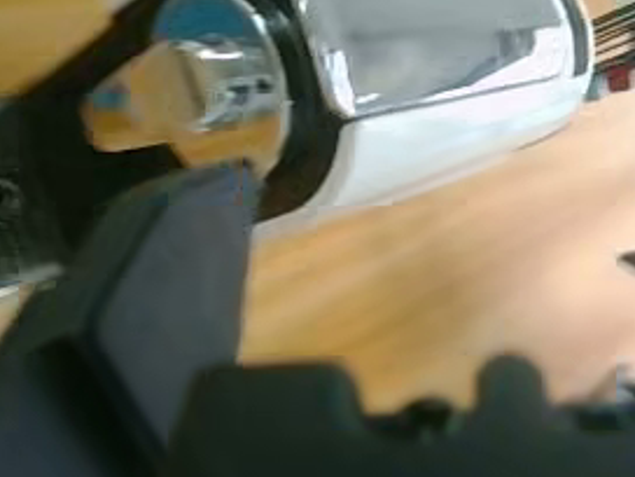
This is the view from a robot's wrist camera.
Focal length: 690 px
The actual distance between the point at [330, 83] and the point at [323, 111] is close to 0.9 cm.
Between the point at [323, 111] and the point at [129, 274], the object deeper in the scene is the point at [323, 111].
From the look of it, the point at [33, 365] is 8.0 cm from the camera.
In this image, the depth of the point at [66, 197] is roughly 32.4 cm.
In camera coordinates, the point at [117, 26] has a depth of 26.5 cm.
The photo places the point at [166, 148] at a depth of 25.9 cm.
The point at [330, 83] appears at a camera distance of 20.7 cm.
